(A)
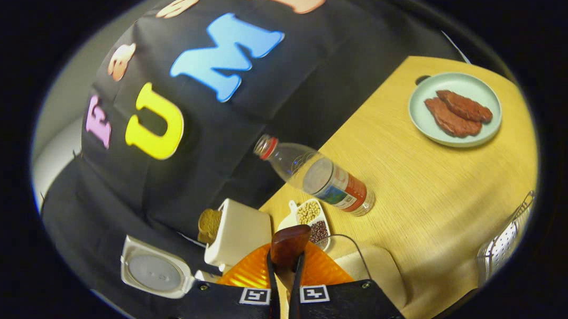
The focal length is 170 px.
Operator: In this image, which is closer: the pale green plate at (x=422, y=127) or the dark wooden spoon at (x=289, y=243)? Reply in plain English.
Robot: The dark wooden spoon is closest.
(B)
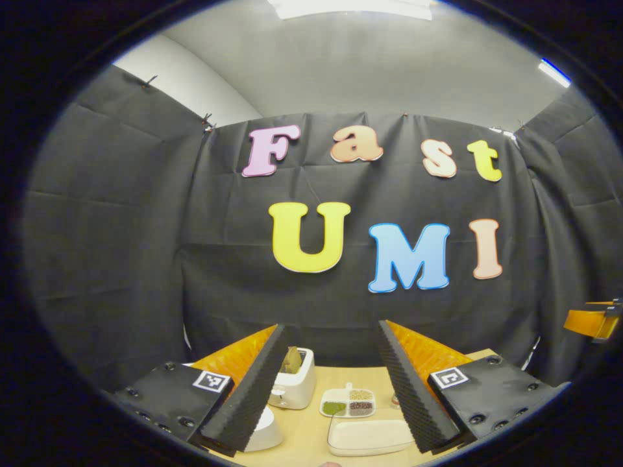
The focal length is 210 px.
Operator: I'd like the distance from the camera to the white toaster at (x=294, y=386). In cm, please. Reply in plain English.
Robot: The camera is 41.4 centimeters from the white toaster at (x=294, y=386).
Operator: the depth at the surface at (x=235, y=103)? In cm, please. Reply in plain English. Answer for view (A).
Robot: Roughly 53.9 centimeters.
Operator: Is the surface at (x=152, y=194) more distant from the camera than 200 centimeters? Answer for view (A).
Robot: no
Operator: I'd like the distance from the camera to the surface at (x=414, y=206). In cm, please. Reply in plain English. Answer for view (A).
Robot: 18.1 centimeters from the camera.
